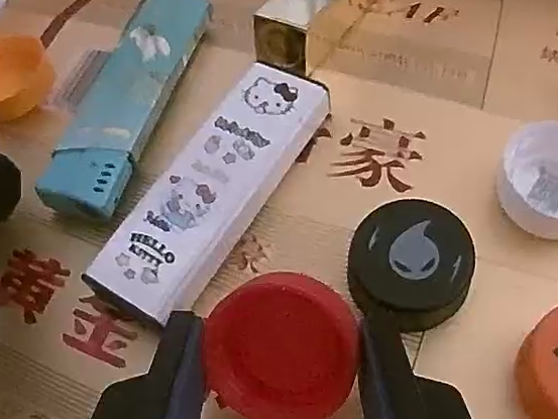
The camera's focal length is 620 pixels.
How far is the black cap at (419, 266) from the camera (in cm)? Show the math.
Actual span ≈ 2.9 cm
Edges: (353, 234), (468, 291)
Apparent span = √((468 - 353)² + (291 - 234)²) = 128 px
Distance = focal length × actual span / apparent span = 620 × 2.9 / 128 = 14.0 cm
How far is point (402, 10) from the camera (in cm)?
20.8
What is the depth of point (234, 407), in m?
0.120
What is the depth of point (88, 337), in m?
0.144
